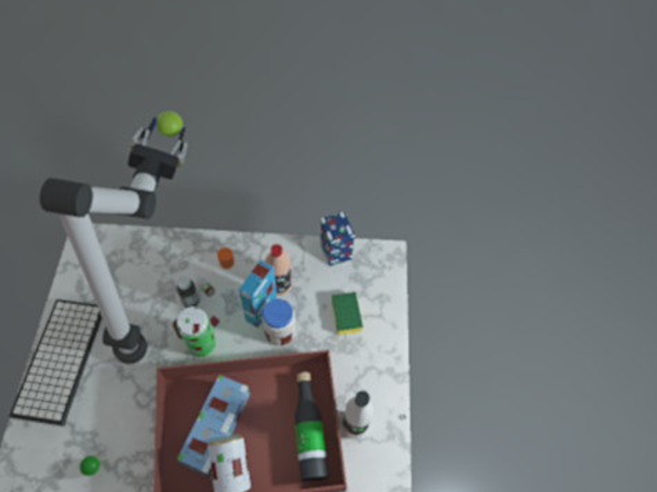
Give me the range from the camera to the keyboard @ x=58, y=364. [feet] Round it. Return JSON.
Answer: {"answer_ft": 5}
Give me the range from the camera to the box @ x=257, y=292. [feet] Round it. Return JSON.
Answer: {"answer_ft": 5}
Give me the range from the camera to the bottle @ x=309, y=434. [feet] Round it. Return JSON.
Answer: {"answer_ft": 4}
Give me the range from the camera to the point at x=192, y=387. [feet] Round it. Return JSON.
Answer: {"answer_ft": 5}
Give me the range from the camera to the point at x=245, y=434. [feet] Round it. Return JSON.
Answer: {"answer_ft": 5}
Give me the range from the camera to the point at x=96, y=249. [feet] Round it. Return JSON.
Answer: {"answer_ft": 4}
